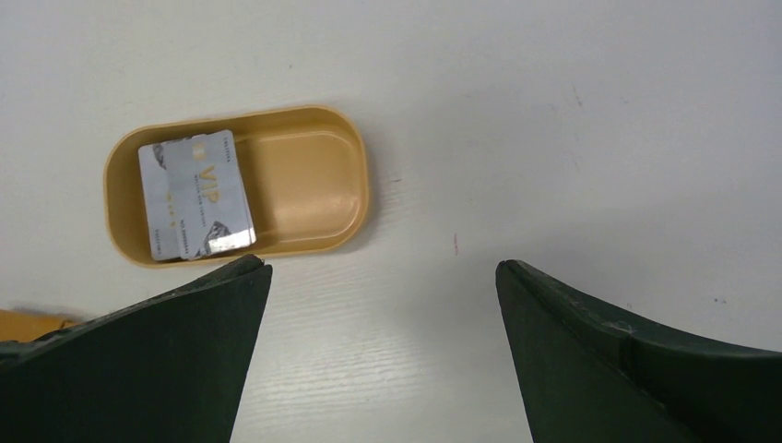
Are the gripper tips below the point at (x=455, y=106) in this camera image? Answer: yes
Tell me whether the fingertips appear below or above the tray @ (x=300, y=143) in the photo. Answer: below
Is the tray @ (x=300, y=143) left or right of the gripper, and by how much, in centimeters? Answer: left 7
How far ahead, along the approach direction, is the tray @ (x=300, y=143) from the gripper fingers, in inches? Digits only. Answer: 6
